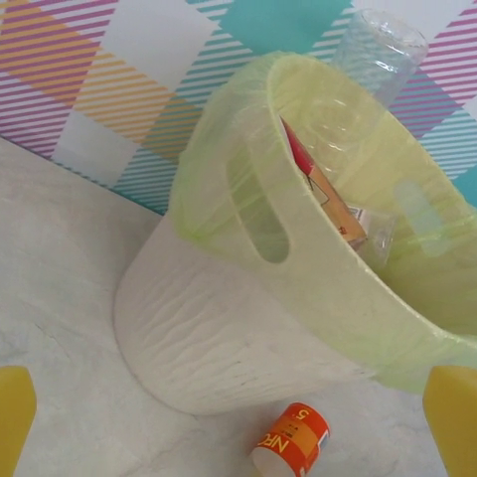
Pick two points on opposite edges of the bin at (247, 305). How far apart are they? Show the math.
True size ≈ 25.7 cm
Edge pixels: (290, 53), (324, 384)
Size in the image = √((324 − 290)² + (384 − 53)²) = 333 px
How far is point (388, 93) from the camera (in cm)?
38.8
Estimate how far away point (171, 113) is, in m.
0.45
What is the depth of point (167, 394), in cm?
39.2
